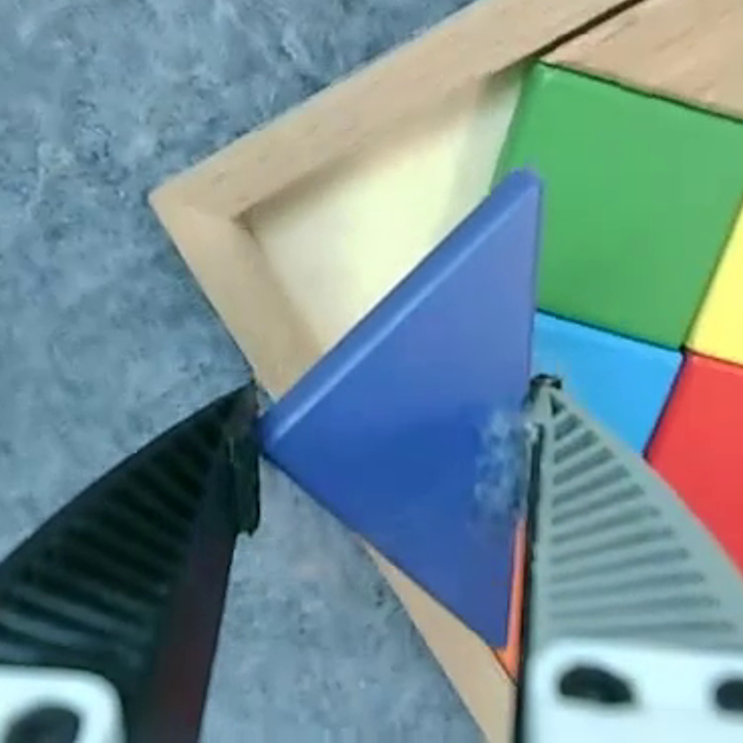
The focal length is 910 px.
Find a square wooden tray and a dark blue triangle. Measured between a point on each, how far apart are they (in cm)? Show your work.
Square wooden tray: pixel (492, 47), depth ≈ 13.1 cm
Dark blue triangle: pixel (425, 452), depth ≈ 12.4 cm
Offset across the image ≈ 5.8 cm
Depth offset = 13.1 - 12.4 = 0.7 cm
Total distance = √(offset across the image² + depth offset²) = √(5.8² + 0.7²) = 5.8 cm
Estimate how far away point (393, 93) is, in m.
0.134
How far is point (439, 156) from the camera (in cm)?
14.2
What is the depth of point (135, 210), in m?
0.151
